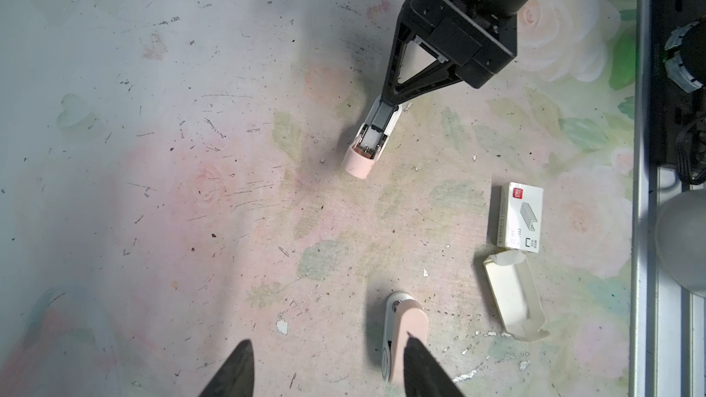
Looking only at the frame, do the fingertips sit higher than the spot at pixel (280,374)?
yes
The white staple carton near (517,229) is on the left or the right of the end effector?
right
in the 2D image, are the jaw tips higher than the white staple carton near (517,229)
no
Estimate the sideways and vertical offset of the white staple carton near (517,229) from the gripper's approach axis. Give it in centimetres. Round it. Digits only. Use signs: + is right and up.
17, -5
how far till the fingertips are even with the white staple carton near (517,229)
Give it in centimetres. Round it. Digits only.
14
